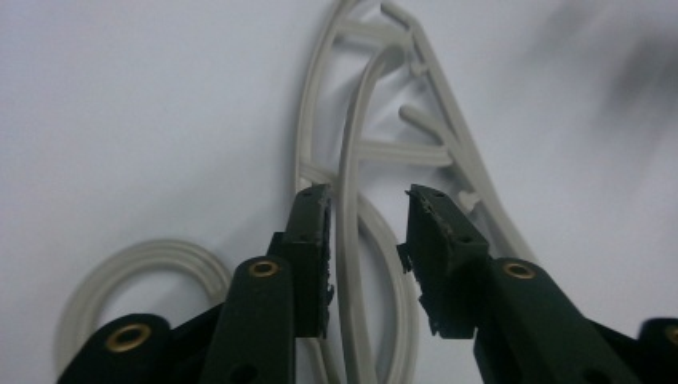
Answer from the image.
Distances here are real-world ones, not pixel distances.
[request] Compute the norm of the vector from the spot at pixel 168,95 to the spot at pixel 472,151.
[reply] 17.2 cm.
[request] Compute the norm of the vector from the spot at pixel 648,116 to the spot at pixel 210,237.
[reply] 28.6 cm.
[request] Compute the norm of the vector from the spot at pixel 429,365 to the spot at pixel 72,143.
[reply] 19.5 cm.
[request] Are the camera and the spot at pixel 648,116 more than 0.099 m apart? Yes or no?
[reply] Yes.
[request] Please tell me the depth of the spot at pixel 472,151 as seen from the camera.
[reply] 19.7 cm.
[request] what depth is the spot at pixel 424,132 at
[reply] 19.9 cm.
